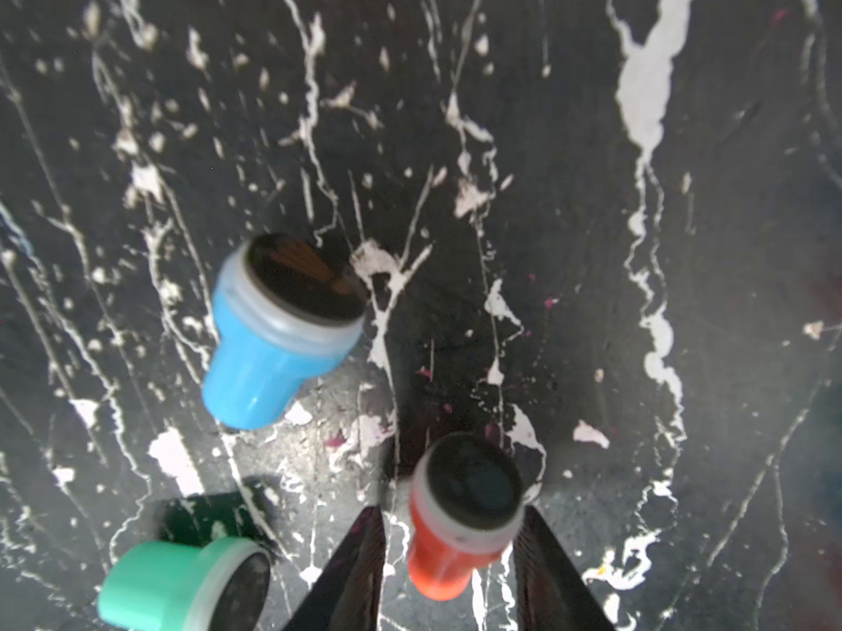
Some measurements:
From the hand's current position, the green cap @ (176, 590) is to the left.
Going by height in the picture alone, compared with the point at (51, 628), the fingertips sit higher.
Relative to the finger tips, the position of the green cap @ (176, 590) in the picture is lower.
